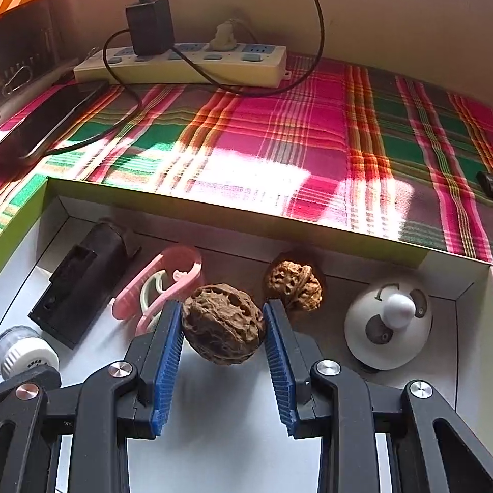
If a robot misplaced the power strip near x=257, y=65 onto the dark phone near x=48, y=122's location, which direction in the image fixes it, right or left?
A) right
B) left
A) right
A robot ignoring depth compares the image sizes of the large dark brown wrinkled walnut near x=223, y=324 and the power strip near x=257, y=65. Would it overestimate or underestimate the true size of the power strip near x=257, y=65 relative to the large dark brown wrinkled walnut near x=223, y=324?
A) overestimate
B) underestimate
B) underestimate
If I put my fingers on the right side of the dark phone near x=48, y=122, from the camera's view, are they between the dark phone near x=48, y=122 and the large dark brown wrinkled walnut near x=223, y=324?
A) no
B) yes
B) yes
With only the camera's flash as light, would the dark phone near x=48, y=122 receive more flash light than the large dark brown wrinkled walnut near x=223, y=324?
A) yes
B) no
B) no
